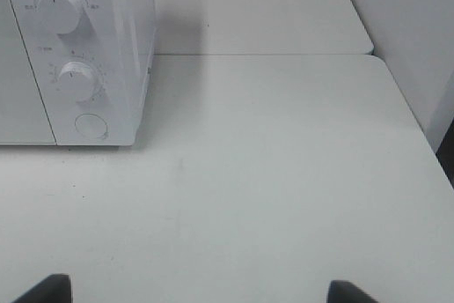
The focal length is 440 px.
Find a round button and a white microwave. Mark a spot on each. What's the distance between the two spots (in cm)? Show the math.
Round button: pixel (91, 127), depth ≈ 49.6 cm
White microwave: pixel (126, 51), depth ≈ 45.6 cm
Gap in the image plane ≈ 8.6 cm
Depth gap = 49.6 − 45.6 = 4.0 cm
Straight-line distance = √(gap in the image plane² + depth gap²) = √(8.6² + 4.0²) = 9.5 cm
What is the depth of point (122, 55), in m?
0.444
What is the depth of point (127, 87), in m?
0.465
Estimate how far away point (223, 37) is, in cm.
72.0
